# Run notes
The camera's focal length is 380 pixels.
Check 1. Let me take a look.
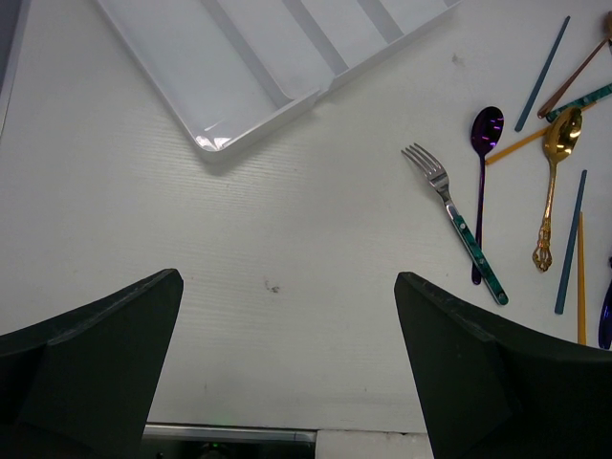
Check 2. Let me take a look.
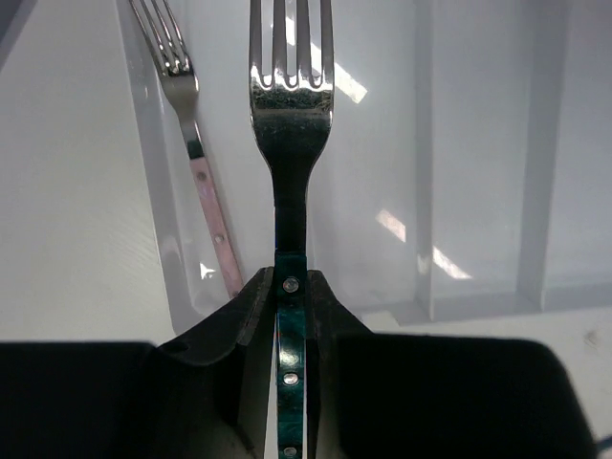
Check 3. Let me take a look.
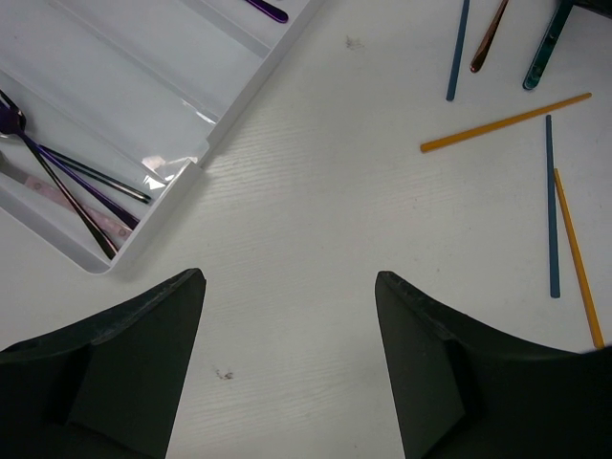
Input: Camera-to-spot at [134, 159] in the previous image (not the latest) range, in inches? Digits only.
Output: 10.3
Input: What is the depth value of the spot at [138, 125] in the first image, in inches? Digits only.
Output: 15.1
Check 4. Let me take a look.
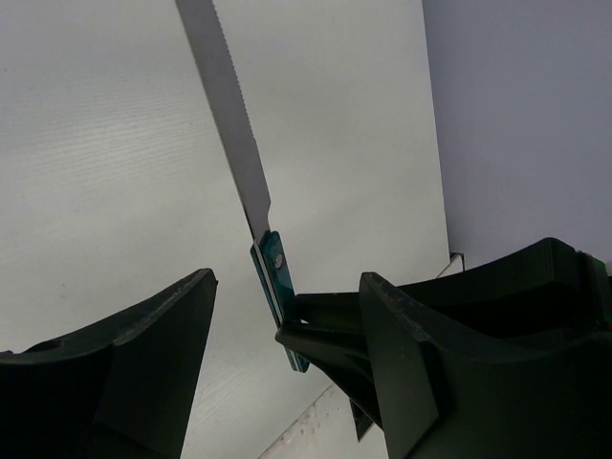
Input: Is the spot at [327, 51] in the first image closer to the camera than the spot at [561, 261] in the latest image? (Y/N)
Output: N
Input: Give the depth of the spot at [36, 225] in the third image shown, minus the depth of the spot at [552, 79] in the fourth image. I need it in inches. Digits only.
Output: -7.2
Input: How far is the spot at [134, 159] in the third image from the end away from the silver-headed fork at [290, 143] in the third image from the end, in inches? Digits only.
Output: 7.3
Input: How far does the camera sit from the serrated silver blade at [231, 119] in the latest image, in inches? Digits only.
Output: 4.1
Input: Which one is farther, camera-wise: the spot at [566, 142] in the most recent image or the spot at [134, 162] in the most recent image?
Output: spot at [566, 142] in the most recent image
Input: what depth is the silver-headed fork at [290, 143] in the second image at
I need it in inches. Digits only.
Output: 4.7
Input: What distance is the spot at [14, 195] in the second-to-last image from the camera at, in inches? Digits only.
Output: 14.2
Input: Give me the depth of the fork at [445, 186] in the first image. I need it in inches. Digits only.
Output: 16.3
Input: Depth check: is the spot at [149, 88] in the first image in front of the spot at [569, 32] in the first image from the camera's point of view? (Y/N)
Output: Y
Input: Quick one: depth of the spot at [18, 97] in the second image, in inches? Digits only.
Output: 9.9
